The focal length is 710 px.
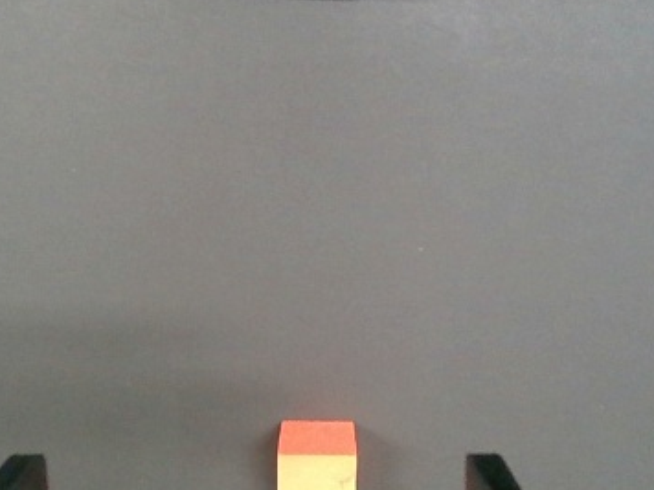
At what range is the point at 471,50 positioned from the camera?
0.549m

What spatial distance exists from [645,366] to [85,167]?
0.484 metres

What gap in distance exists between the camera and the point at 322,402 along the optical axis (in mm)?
599

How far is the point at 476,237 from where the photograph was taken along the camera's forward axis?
1.887ft

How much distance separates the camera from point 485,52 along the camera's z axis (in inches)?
21.62

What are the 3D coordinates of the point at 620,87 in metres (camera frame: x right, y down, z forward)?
(0.225, -0.122, 0.555)

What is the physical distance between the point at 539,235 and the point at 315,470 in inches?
10.04

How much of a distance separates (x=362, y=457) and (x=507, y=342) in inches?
6.13

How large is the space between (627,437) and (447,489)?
15.5 centimetres

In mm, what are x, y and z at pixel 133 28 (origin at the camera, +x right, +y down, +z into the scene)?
(-151, -169, 542)

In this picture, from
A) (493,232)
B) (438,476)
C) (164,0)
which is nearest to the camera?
(164,0)

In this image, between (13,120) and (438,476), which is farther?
(438,476)

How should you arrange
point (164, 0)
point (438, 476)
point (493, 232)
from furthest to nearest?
point (438, 476), point (493, 232), point (164, 0)

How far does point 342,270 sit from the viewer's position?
57.9cm

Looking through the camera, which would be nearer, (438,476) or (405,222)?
(405,222)

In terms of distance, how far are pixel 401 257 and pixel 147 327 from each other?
216 mm

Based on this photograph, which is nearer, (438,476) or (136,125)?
(136,125)

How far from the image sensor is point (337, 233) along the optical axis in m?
0.573

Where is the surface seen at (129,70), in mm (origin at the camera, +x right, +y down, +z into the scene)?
(-155, -137, 548)

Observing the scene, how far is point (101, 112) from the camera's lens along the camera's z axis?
0.553m

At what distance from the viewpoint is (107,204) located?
567mm

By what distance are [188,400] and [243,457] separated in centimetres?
6.8

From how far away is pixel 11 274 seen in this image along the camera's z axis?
1.891ft
